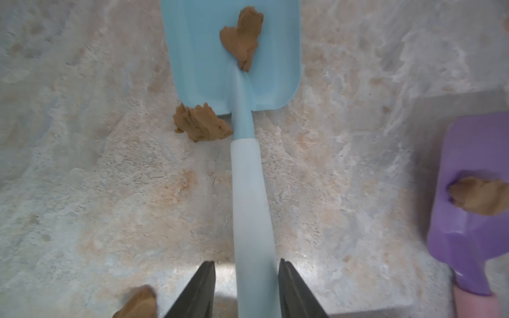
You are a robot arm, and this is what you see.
How should I move — left/right, up/down — so the gripper aims at the light-blue plastic hand trowel? I need it in millimeters. Answer: 24 left, 84 up
Would a 28 millimeters advance of the TCP along its approach vector fall short of the light-blue plastic hand trowel? (Y/N) Answer: Y
